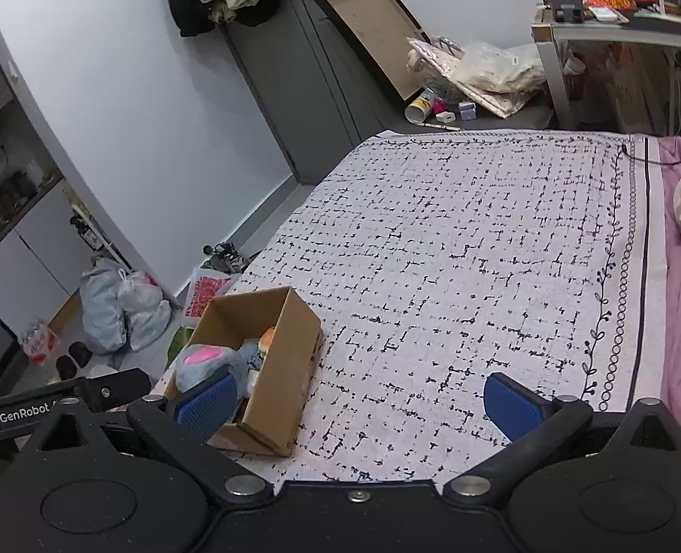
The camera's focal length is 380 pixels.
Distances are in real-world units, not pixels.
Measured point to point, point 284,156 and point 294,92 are 0.41 m apart.
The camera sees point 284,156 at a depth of 1.97 m.
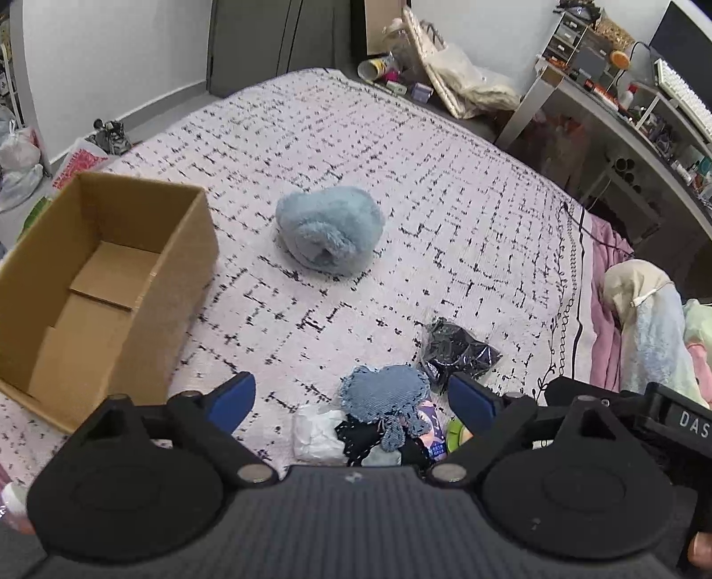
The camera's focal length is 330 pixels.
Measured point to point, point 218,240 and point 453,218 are 0.30 m apart.
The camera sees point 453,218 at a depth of 0.42 m.
